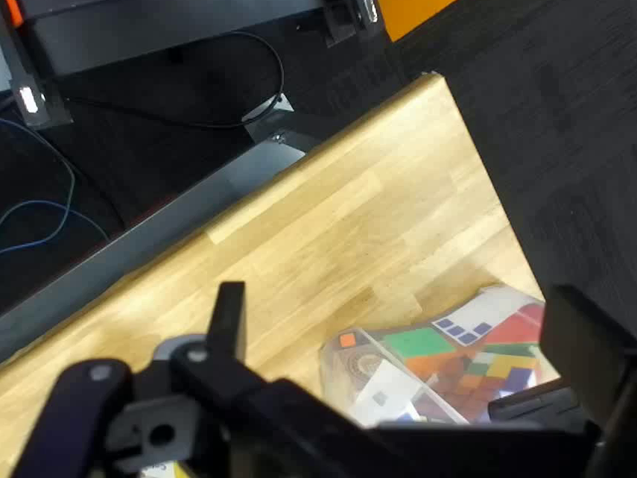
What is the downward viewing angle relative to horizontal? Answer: 67 deg.
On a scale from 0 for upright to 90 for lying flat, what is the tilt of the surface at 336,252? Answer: 90 deg.
